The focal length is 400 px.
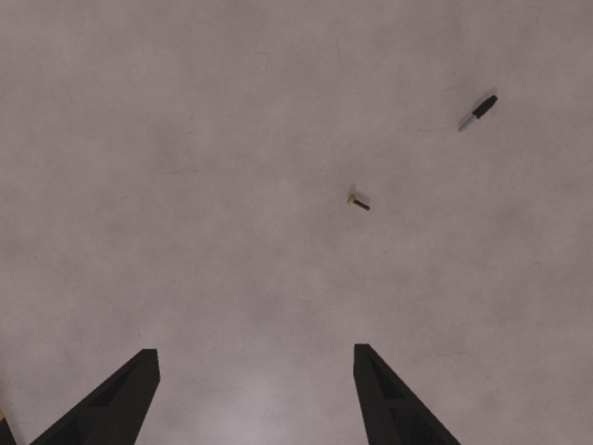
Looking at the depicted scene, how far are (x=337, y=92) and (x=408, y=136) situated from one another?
0.232ft

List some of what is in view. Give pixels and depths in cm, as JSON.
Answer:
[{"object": "bolt", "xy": [354, 201], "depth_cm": 34.7}, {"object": "plug", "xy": [480, 111], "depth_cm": 33.0}]

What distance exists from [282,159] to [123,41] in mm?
154

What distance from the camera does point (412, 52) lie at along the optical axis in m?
0.324

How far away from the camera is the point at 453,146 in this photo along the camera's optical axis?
1.130 feet

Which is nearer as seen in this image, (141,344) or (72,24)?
(72,24)

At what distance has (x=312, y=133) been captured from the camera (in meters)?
0.338

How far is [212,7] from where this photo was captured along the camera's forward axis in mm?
311

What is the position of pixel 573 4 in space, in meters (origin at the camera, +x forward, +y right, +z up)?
(0.319, 0.221, 0.174)

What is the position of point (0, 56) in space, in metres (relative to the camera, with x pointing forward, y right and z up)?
(0.314, -0.232, 0.130)

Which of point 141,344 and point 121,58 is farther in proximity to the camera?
point 141,344

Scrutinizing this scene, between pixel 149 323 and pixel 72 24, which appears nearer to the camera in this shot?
pixel 72 24

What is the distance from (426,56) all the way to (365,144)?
3.32 inches

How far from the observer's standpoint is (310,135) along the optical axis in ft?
1.109

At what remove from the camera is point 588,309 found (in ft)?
1.278

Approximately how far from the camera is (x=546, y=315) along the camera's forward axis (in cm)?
38.9

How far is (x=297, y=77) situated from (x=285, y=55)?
0.019 m

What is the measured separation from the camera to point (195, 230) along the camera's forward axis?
0.356 meters
